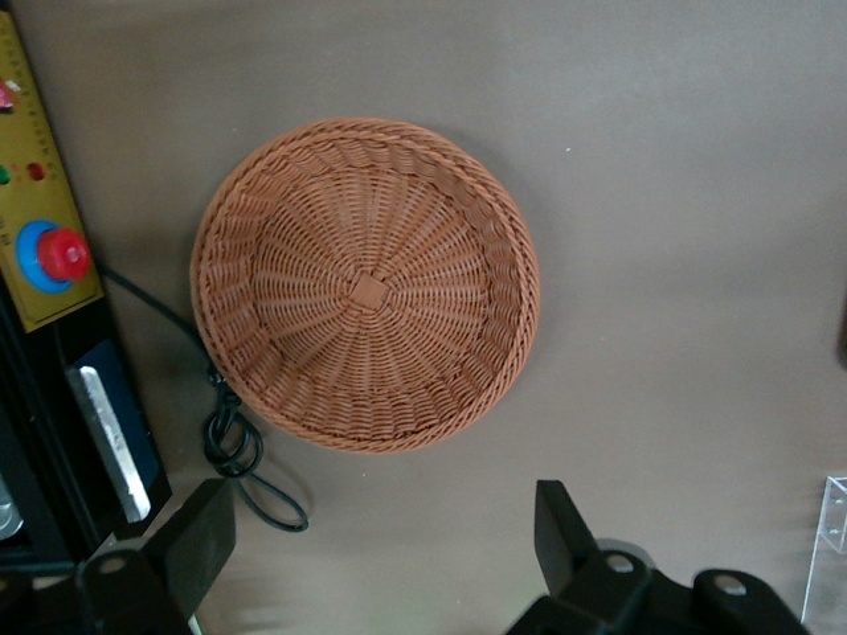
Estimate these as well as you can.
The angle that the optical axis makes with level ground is 71°.
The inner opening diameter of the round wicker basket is 272 mm.
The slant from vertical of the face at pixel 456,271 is 87°.
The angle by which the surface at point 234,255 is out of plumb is 29°.
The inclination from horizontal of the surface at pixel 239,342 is 62°.
